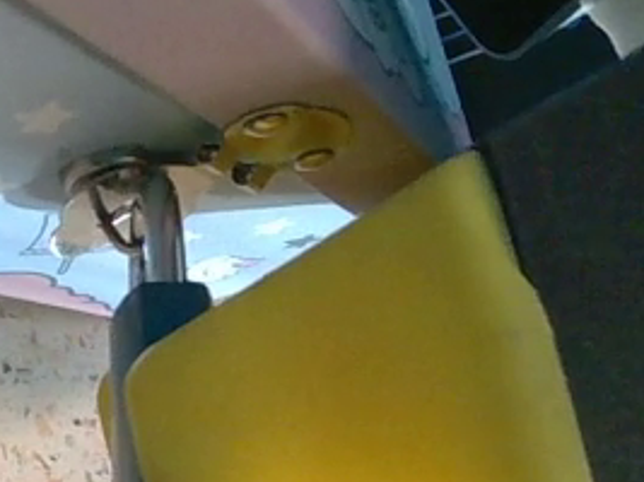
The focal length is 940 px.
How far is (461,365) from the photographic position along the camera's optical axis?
81 mm

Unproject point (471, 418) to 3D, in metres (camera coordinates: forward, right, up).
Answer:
(0.080, 0.012, -0.014)

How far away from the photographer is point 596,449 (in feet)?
0.26

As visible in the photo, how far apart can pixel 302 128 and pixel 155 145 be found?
0.055ft

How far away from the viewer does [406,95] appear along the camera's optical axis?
0.12 metres

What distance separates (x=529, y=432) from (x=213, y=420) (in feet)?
0.09

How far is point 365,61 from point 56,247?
5.1 cm

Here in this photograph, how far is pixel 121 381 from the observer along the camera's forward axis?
3.61 inches

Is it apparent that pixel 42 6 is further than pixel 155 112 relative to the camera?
No

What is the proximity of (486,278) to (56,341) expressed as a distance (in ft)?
0.36

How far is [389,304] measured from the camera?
0.273ft

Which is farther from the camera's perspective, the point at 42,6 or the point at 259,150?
the point at 259,150

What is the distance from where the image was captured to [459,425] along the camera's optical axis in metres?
0.08

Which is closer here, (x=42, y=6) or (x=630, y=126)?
(x=42, y=6)

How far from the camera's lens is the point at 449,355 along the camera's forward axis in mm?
81

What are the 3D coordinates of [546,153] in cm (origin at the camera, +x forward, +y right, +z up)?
(8.7, 1.9, 0.8)

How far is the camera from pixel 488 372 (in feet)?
0.26

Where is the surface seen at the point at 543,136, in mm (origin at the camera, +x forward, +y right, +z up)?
(88, 19, 9)

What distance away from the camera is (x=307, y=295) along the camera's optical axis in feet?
0.28
